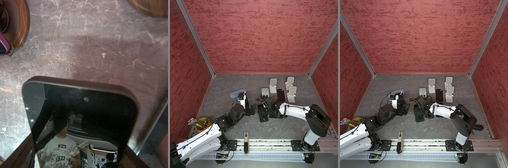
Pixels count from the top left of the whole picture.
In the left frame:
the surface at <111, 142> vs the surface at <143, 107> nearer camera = The surface at <111, 142>.
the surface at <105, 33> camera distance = 11.5 centimetres.
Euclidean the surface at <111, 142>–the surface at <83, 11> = 13.3 centimetres.
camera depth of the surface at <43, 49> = 13.4 centimetres.
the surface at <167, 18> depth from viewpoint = 10.3 centimetres.
